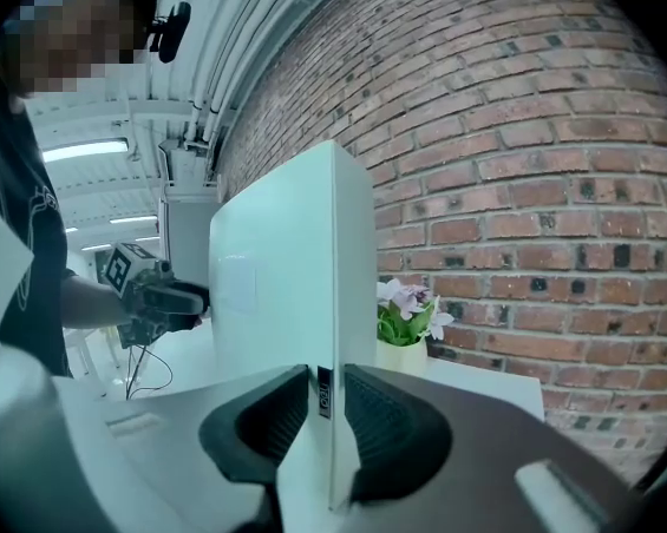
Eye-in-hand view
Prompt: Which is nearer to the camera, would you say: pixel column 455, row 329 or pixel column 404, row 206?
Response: pixel column 455, row 329

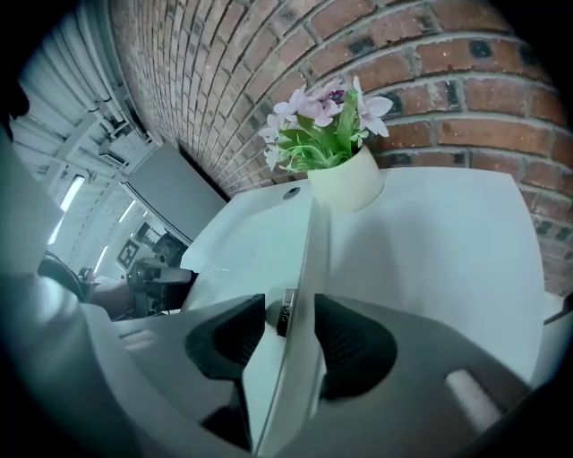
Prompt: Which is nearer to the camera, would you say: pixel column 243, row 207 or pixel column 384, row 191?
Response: pixel column 384, row 191

